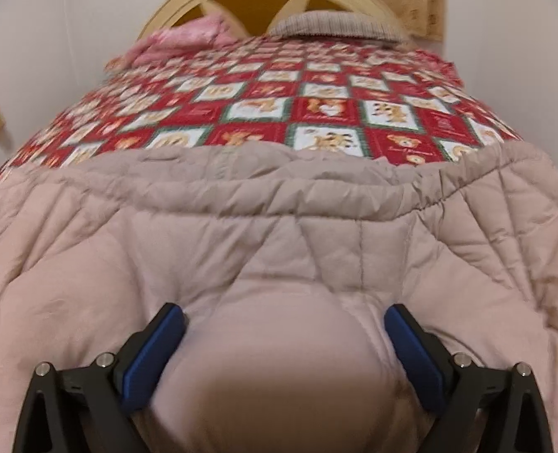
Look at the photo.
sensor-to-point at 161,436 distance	60 millimeters
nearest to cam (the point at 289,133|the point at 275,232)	the point at 275,232
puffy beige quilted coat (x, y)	289,252
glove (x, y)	not in frame
